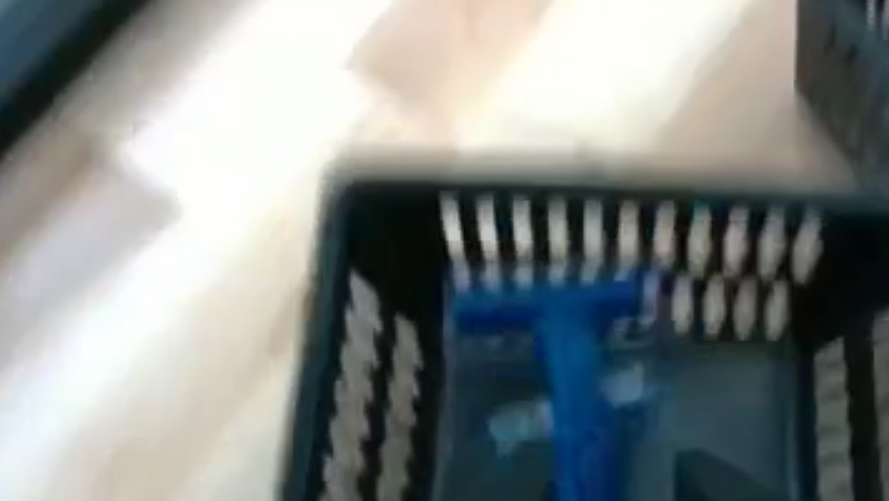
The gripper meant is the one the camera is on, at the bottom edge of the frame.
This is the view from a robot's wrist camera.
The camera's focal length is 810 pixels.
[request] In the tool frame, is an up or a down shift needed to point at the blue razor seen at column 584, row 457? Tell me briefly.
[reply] It's down.
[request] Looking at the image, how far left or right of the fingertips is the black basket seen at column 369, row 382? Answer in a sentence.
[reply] Lining my fingers up with the black basket seen at column 369, row 382 takes a sideways move of 0.044 m left.
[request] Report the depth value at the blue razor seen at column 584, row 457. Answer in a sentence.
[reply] The camera sees the blue razor seen at column 584, row 457 at a depth of 0.161 m.
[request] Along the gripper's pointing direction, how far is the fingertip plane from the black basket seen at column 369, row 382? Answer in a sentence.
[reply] The along-axis distance from the fingertips to the black basket seen at column 369, row 382 works out to 0.050 m.
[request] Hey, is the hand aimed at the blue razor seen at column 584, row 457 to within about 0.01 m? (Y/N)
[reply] N.
